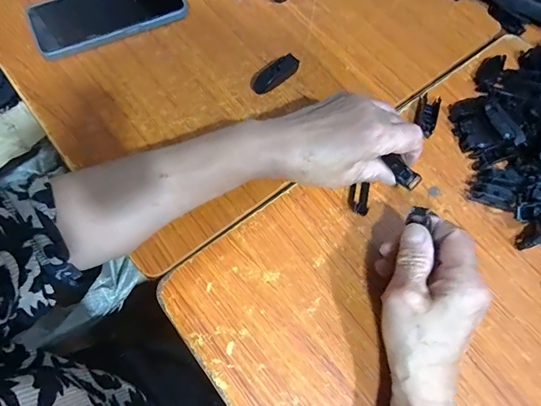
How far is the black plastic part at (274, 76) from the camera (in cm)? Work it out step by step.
Edges: (252, 90), (296, 57)
Actual size ≈ 5.9 cm
Apparent size = √((296 - 252)² + (90 - 57)²) = 55 px
Focal length ≈ 380 px
Distance = focal length × actual size / apparent size = 380 × 5.9 / 55 = 40.8 cm
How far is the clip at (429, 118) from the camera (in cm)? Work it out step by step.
Edges: (436, 98), (427, 138)
Actual size ≈ 4.1 cm
Apparent size = √((436 - 427)² + (138 - 98)²) = 41 px
Distance = focal length × actual size / apparent size = 380 × 4.1 / 41 = 38.0 cm
